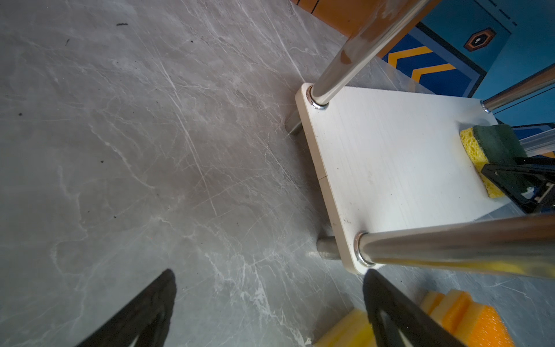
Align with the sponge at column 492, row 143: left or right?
right

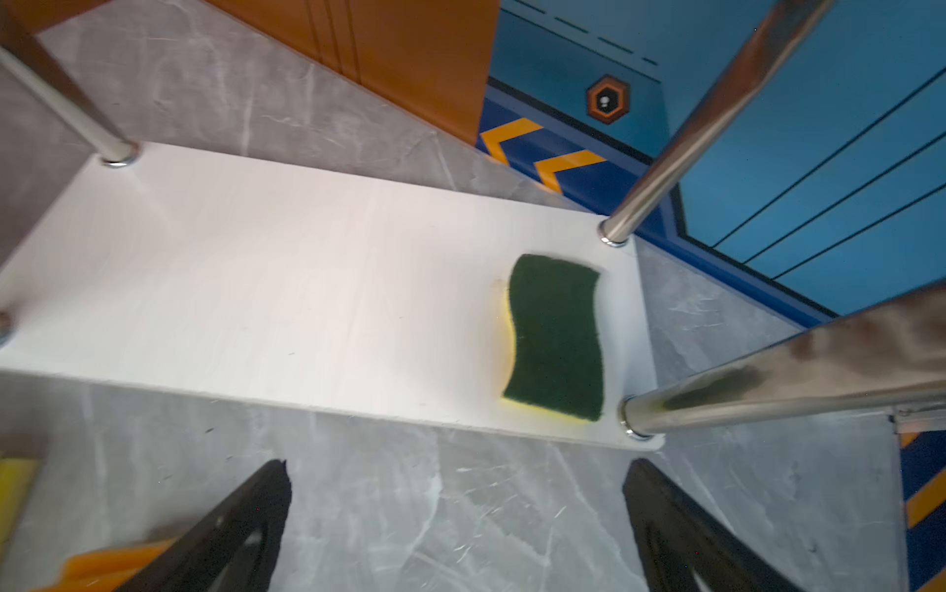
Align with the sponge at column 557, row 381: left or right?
right

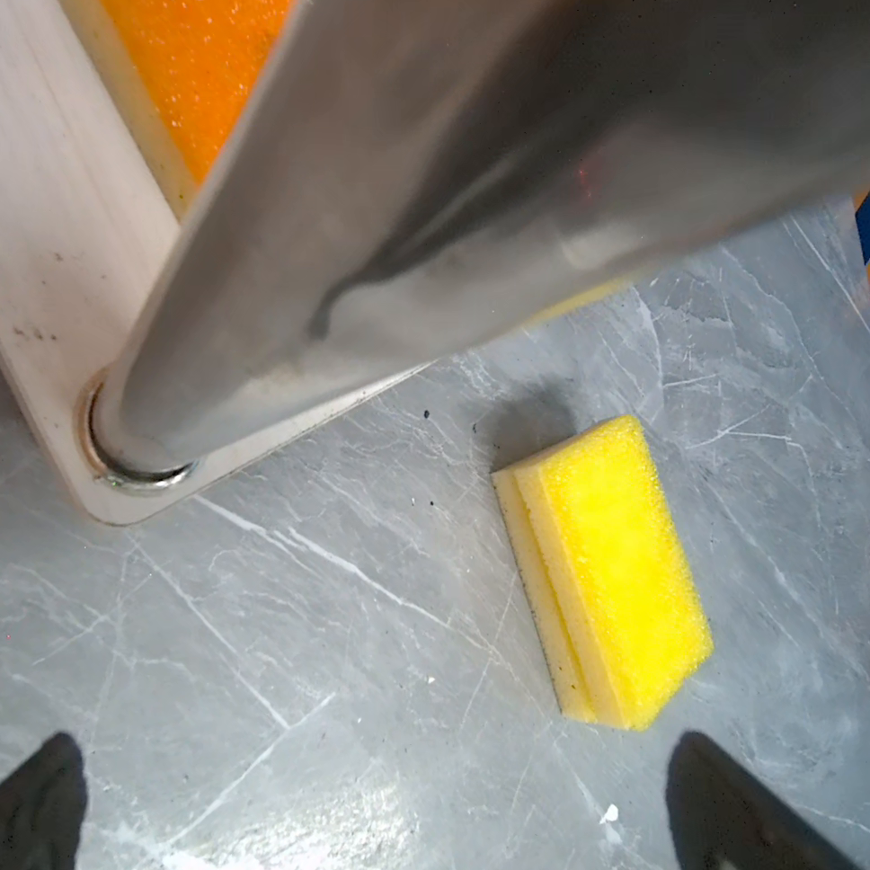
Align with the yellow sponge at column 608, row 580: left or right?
right

